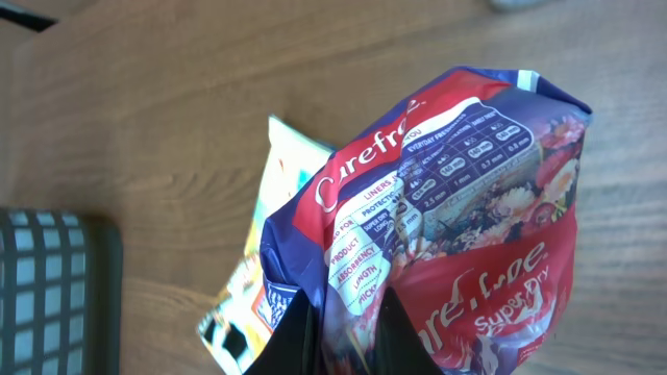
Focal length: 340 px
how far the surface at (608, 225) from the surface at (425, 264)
roughly 158 millimeters
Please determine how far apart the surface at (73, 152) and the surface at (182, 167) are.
roughly 251 millimeters
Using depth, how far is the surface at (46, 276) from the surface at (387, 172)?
roughly 401 millimeters
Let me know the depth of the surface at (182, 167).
roughly 365 millimeters
